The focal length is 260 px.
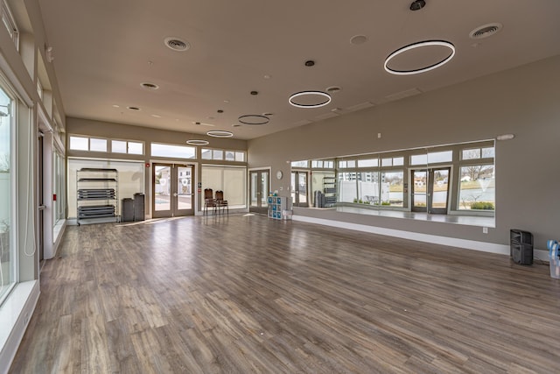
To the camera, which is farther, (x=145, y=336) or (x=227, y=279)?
(x=227, y=279)

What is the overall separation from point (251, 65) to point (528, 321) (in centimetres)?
531

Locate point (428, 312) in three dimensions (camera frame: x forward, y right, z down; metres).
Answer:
(2.79, 1.59, 1.34)

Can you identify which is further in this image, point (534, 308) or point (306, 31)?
point (306, 31)

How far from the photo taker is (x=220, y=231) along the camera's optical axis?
7.50 metres

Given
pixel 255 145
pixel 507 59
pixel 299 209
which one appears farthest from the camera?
pixel 255 145

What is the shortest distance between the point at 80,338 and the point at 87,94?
642 cm

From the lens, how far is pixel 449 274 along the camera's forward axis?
398 centimetres

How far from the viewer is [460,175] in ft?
19.7

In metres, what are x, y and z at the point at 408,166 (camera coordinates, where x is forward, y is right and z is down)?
(6.96, 3.42, -0.54)

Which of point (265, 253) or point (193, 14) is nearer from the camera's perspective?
point (193, 14)

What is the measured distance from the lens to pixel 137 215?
31.9 ft

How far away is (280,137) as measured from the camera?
10812 millimetres

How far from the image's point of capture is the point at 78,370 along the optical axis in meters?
1.88

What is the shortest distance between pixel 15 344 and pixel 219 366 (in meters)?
1.66

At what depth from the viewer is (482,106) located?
5.46m

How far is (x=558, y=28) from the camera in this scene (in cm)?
380

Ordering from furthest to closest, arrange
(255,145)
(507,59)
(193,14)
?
(255,145) > (507,59) > (193,14)

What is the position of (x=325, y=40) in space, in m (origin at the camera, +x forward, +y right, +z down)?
(4.12, 0.73, -2.31)

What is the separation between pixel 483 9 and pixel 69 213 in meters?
11.7

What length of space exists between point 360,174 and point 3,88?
7622mm

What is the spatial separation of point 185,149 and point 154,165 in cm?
143

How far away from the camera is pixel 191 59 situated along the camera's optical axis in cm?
474
